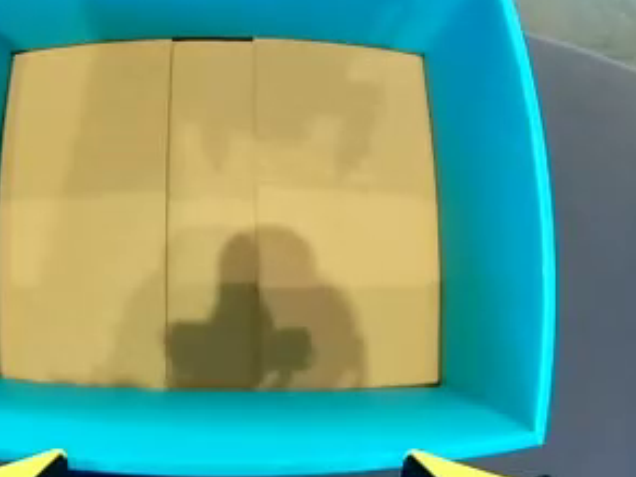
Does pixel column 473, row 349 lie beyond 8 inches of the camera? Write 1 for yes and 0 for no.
1
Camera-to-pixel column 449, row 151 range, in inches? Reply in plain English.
Its depth is about 13.5 inches.
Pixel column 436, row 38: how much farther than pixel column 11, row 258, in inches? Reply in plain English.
Pixel column 436, row 38 is farther by 1.8 inches.
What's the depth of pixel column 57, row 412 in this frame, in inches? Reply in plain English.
I'd estimate 9.2 inches.
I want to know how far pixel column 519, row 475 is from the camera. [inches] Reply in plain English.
It's roughly 14.3 inches from the lens.
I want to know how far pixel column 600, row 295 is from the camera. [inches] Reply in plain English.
It's about 15.6 inches away.
